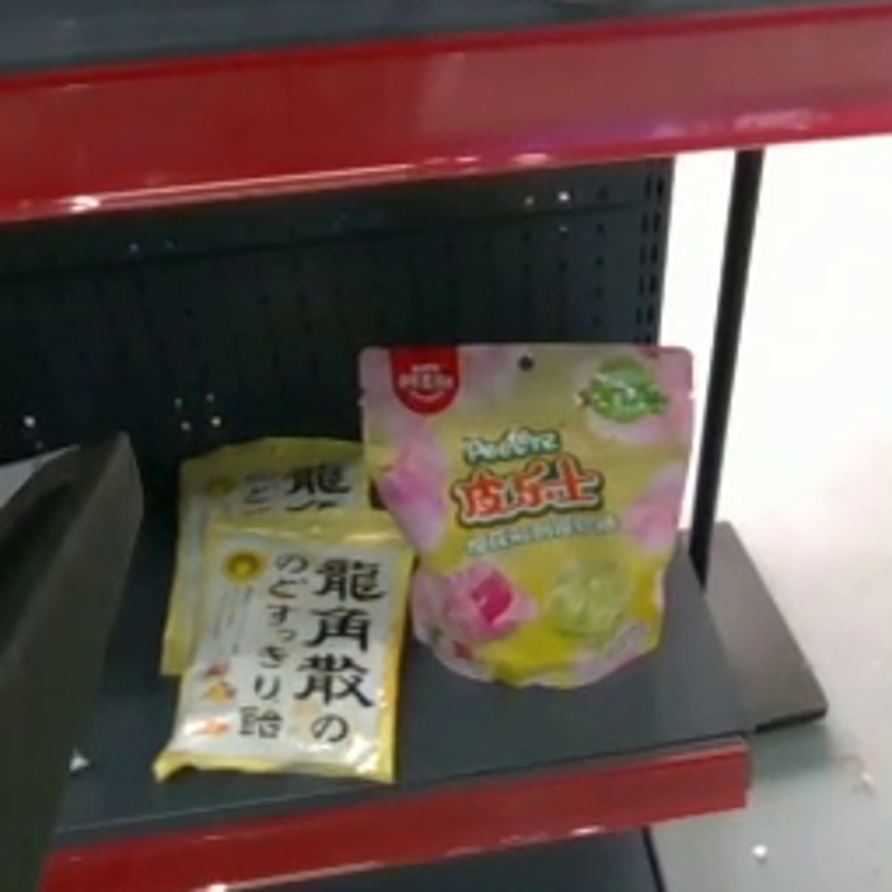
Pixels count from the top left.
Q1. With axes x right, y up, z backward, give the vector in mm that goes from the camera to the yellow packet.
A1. (-119, -33, -732)

